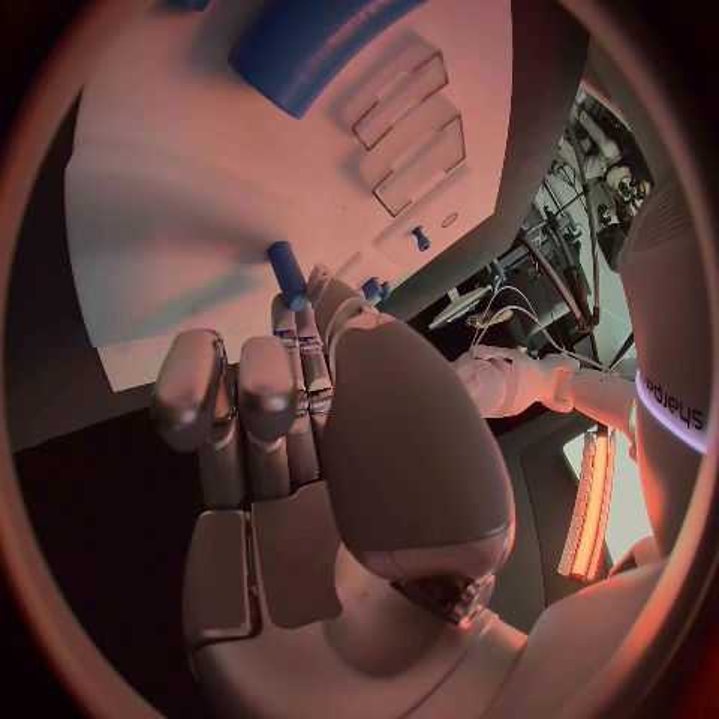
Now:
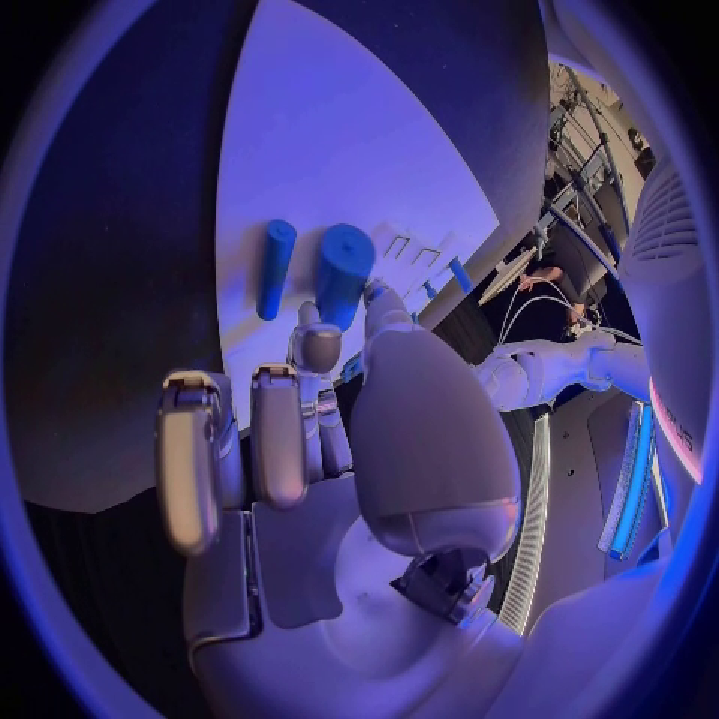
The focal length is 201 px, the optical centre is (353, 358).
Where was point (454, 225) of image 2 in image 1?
[470, 161]
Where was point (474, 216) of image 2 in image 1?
[486, 170]
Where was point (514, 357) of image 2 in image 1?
[491, 361]
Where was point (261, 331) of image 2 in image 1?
[177, 114]
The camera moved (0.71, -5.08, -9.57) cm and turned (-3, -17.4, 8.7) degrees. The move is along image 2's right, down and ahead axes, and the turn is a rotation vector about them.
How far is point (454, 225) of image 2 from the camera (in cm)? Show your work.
Same point in image 1: (470, 161)
Lens distortion: too large to triangulate
Estimated depth ≈ 18.5 cm
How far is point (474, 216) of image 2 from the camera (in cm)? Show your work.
Same point in image 1: (486, 170)
Lens distortion: too large to triangulate
Estimated depth ≈ 19.0 cm
